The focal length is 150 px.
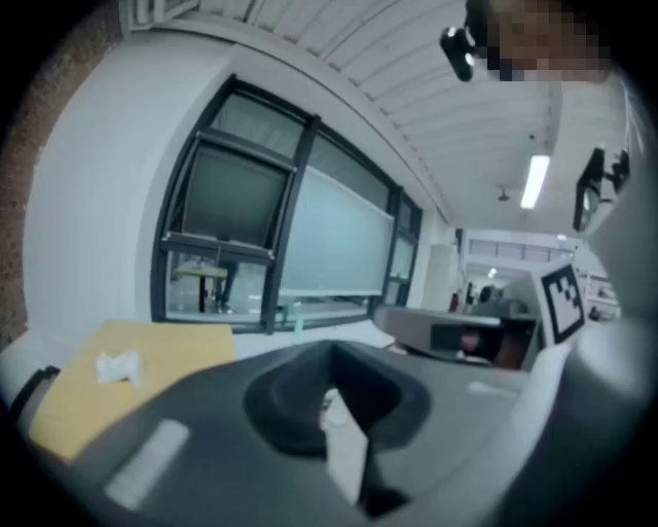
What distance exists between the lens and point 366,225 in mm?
2041

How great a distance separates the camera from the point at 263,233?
137.7 centimetres

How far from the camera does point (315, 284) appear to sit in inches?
64.58

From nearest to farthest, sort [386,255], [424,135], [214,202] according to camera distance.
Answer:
1. [214,202]
2. [424,135]
3. [386,255]

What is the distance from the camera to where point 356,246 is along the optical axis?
1.955 meters

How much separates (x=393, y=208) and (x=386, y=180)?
0.474m

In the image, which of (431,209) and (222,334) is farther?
(431,209)

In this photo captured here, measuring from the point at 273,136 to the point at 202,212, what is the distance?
3.251ft

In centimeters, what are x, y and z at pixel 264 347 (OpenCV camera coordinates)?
(-51.8, 66.7, 107.9)

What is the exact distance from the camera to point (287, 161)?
1192mm

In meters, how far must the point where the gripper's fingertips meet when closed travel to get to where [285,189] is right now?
1.400

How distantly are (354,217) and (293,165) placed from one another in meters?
0.957

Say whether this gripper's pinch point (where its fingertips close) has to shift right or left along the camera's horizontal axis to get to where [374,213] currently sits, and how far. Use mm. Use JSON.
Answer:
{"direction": "right", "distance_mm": 628}

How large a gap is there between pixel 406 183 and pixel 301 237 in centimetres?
214.1

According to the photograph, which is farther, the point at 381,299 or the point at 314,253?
the point at 381,299

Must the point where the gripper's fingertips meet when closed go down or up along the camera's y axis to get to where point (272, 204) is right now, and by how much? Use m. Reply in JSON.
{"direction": "up", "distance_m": 0.608}

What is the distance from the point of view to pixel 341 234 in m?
1.794

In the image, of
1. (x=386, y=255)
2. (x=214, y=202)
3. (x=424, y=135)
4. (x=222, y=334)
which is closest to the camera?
(x=222, y=334)

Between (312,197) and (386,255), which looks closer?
(312,197)

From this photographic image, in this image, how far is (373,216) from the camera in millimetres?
2115

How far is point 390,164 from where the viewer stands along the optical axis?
1.969 meters

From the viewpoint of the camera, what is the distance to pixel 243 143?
94.1 centimetres

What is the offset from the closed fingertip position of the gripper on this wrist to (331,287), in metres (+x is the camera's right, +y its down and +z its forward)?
(0.004, 0.235, 1.669)

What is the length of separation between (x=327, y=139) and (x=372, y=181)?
3.028ft

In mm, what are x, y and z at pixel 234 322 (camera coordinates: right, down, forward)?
(-841, 527, 1189)

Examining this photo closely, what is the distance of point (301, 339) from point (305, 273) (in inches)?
25.43

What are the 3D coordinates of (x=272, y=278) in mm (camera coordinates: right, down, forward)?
(-481, 130, 1247)
